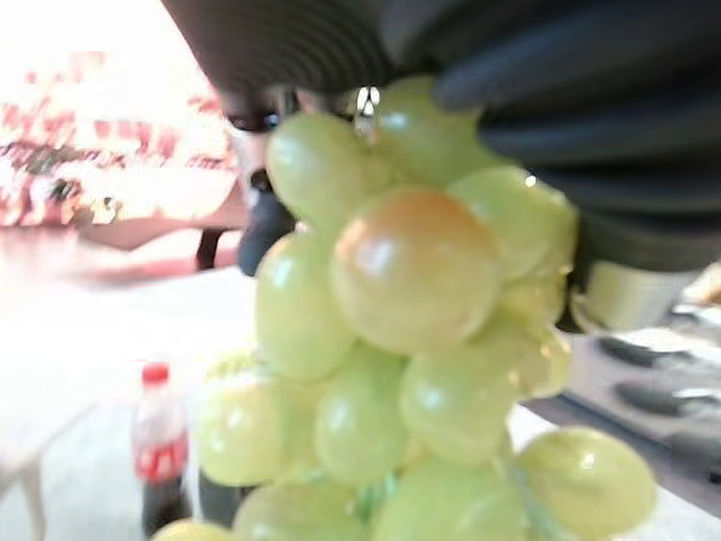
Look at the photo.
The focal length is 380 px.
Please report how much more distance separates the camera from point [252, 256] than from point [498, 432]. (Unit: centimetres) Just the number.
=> 4.0
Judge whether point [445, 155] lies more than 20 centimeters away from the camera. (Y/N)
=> N
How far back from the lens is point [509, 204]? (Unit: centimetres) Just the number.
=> 7.8
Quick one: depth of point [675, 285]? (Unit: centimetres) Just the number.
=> 7.5
